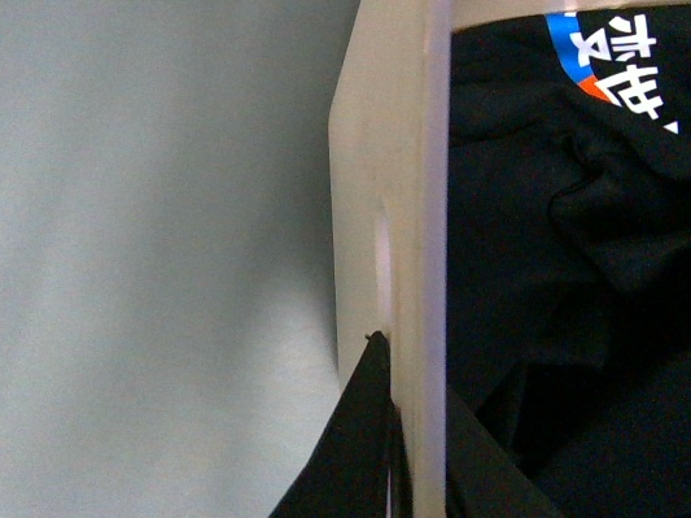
The camera sees the spot at [686, 408] at a depth of 202 mm.
The real-world distance between the spot at [686, 408] and the spot at [421, 27] is approximately 203 mm.
From the spot at [266, 196] to the spot at [5, 3] it is 164 mm.
From the viewpoint of this photo, the spot at [266, 196] is 278 mm away.
In camera coordinates, the spot at [211, 447] has a depth of 286 mm.
